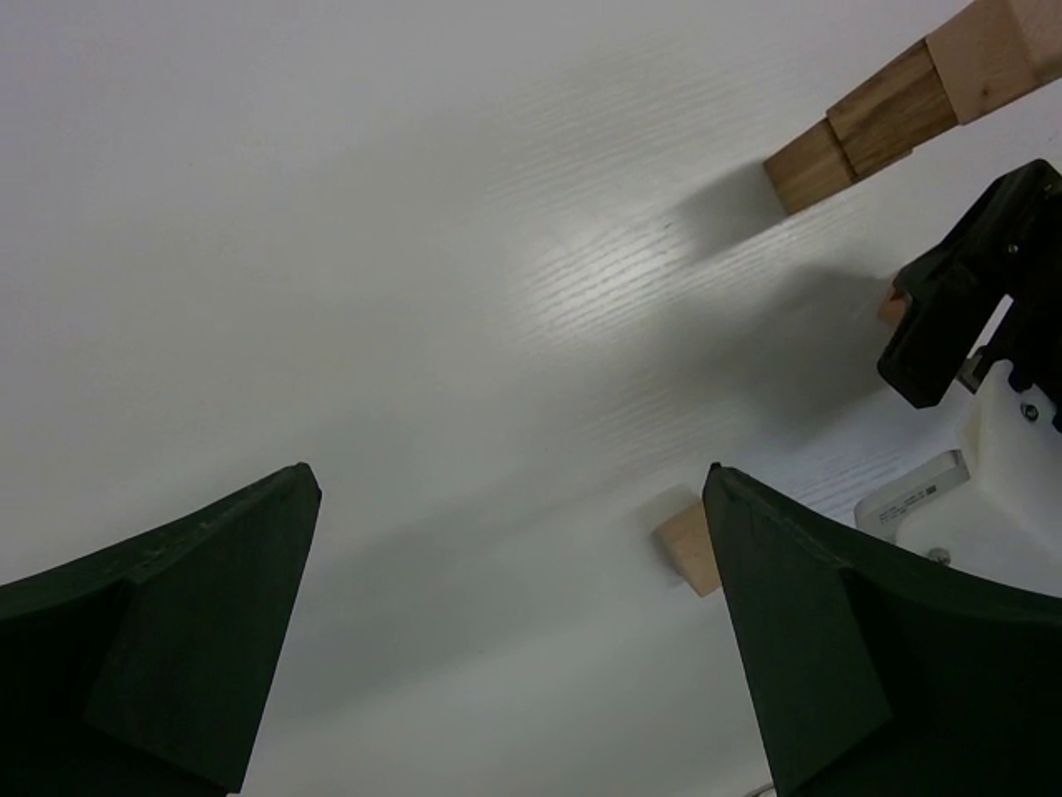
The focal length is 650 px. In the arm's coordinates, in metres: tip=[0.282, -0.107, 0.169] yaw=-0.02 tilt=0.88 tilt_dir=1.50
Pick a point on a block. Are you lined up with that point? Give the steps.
Block: at (808, 170)
Where the gripper would land if lowered straight down: (499, 440)
Gap right in the picture ≈ 0.137 m
Gap up in the picture ≈ 0.119 m
Picture right, in the arm's axes = (cos(yaw), sin(yaw)) = (cos(-0.02), sin(-0.02)) = (1.000, -0.020)
Picture up, in the arm's axes = (-sin(yaw), cos(yaw)) = (0.020, 1.000)
Move = gap right · picture right + gap up · picture up = 0.137 · (1.000, -0.020) + 0.119 · (0.020, 1.000) = (0.139, 0.116) m
Target = tip + move = (0.282, -0.107) + (0.139, 0.116) = (0.421, 0.009) m
Distance to move = √(0.139² + 0.116²) = 0.181 m
Lined up (within 0.02 m)? 0.181 ≥ 0.02, so no
